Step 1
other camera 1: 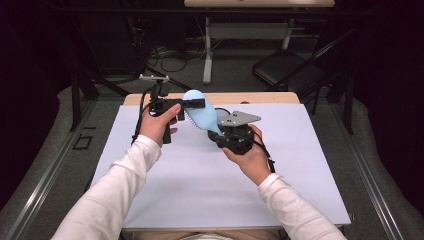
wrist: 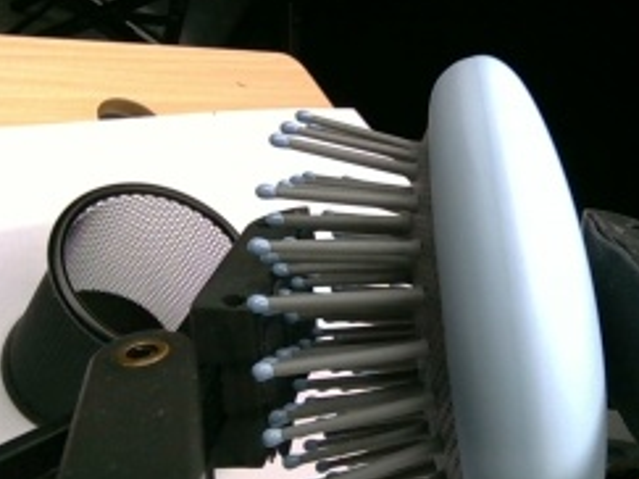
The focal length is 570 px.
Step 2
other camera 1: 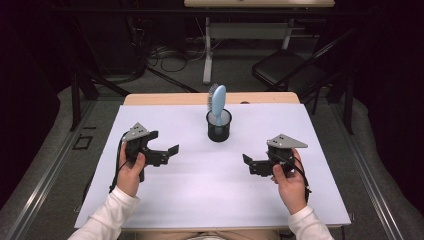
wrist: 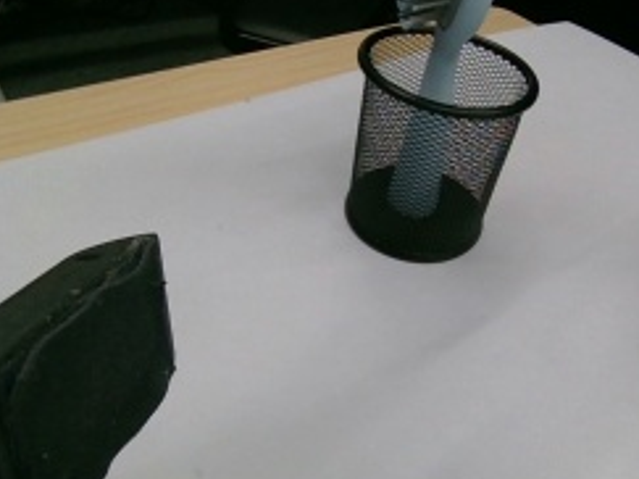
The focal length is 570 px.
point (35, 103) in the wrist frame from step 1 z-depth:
0.430 m
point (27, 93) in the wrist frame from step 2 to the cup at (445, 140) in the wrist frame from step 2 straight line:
1.563 m
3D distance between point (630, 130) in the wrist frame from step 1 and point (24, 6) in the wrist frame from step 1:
1.279 m
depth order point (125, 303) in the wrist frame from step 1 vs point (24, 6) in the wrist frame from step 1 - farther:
point (24, 6) in the wrist frame from step 1
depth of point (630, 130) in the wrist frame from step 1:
0.950 m
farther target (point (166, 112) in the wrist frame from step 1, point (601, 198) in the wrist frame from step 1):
point (601, 198) in the wrist frame from step 1
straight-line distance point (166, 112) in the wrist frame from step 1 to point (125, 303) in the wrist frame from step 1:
0.213 m
